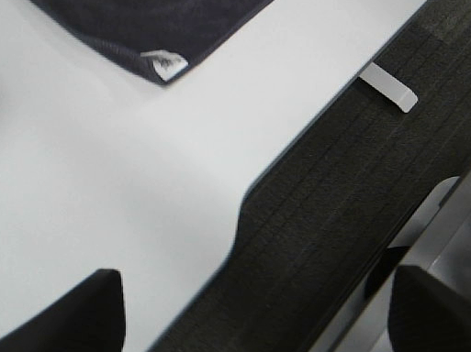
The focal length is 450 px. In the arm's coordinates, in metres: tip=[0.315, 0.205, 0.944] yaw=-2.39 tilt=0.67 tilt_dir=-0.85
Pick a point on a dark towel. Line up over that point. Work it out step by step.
Dark towel: pixel (157, 28)
Spot straight below the gripper: (237, 321)
Offset right in the image ≈ -0.077 m
Offset up in the image ≈ 0.237 m
Image right, in the arm's axes = (cos(yaw), sin(yaw)) = (cos(-2.39), sin(-2.39)) = (-0.731, -0.683)
Image up, in the arm's axes = (-sin(yaw), cos(yaw)) = (0.683, -0.731)
Move = offset right · image right + offset up · image up = -0.077 · (-0.731, -0.683) + 0.237 · (0.683, -0.731) = (0.218, -0.121) m
Target = tip + move = (0.315, 0.205) + (0.218, -0.121) = (0.533, 0.084) m
Distance to move = √(0.218² + (-0.121)²) = 0.249 m
Lined up to begin with (within 0.02 m)? 0.249 ≥ 0.02, so no
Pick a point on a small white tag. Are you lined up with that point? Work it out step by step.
Small white tag: pixel (169, 63)
Spot straight below the gripper: (237, 321)
Offset right in the image ≈ -0.065 m
Offset up in the image ≈ 0.202 m
Image right, in the arm's axes = (cos(yaw), sin(yaw)) = (cos(-2.39), sin(-2.39)) = (-0.731, -0.683)
Image up, in the arm's axes = (-sin(yaw), cos(yaw)) = (0.683, -0.731)
Move = offset right · image right + offset up · image up = -0.065 · (-0.731, -0.683) + 0.202 · (0.683, -0.731) = (0.185, -0.103) m
Target = tip + move = (0.315, 0.205) + (0.185, -0.103) = (0.500, 0.102) m
Distance to move = √(0.185² + (-0.103)²) = 0.212 m
Lined up (within 0.02 m)? 0.212 ≥ 0.02, so no
